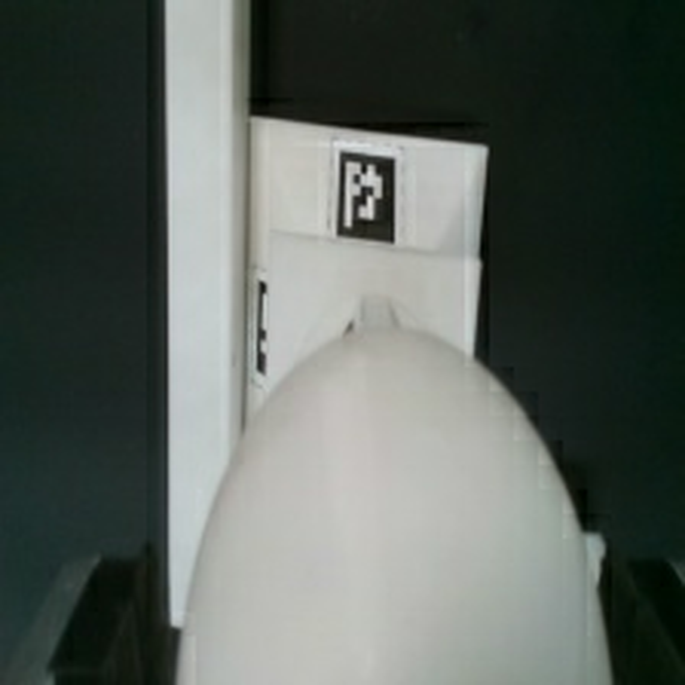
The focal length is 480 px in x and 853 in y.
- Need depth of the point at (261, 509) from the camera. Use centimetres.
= 6.9
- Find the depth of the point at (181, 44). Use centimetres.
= 14.8
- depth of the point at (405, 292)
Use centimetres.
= 12.5
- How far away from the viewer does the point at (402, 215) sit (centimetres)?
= 16.6
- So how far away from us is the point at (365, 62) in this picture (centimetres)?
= 17.8
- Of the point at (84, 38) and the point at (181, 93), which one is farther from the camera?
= point at (84, 38)
